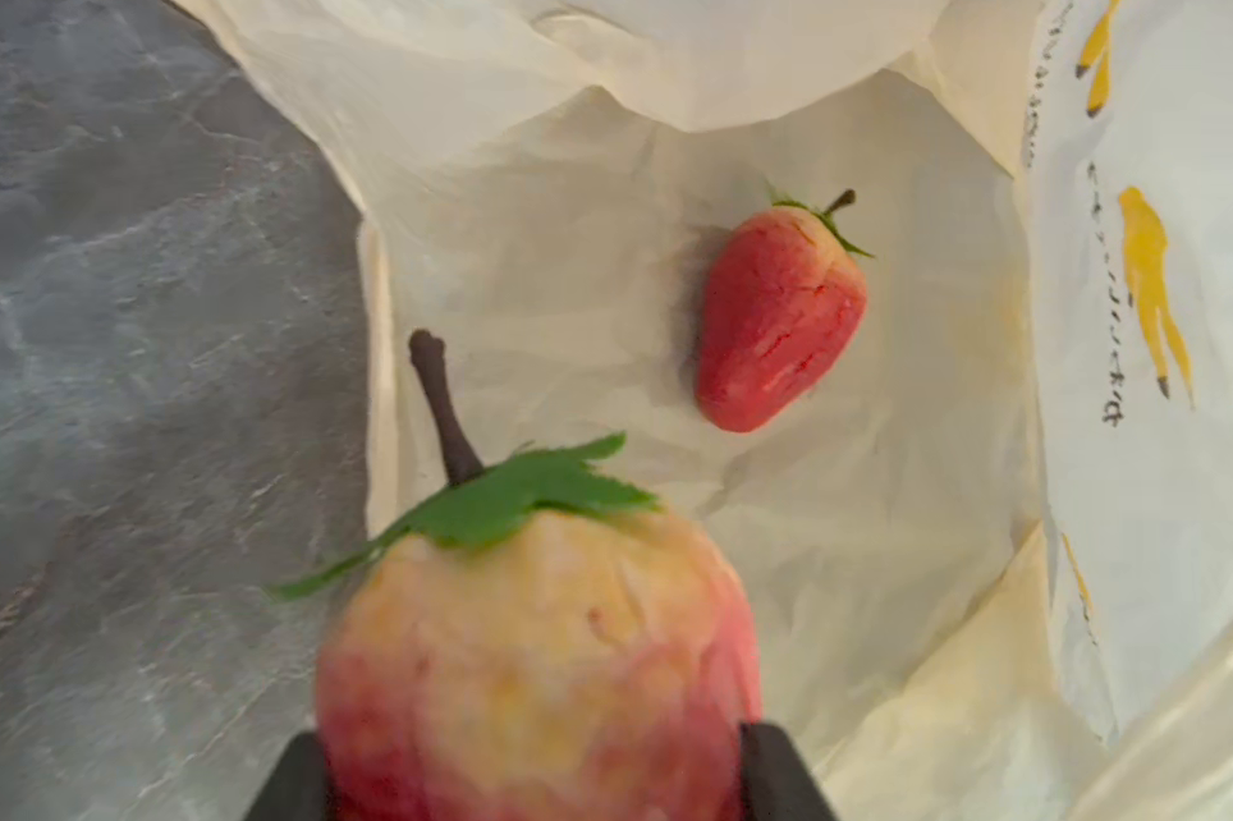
> How much jaw opening does the strawberry @ (782,297) require? (in centimeters)
5.4 centimetres
> How far away does the strawberry @ (782,297) sit from the point where this was shot? (in centimeters)
29.3 centimetres
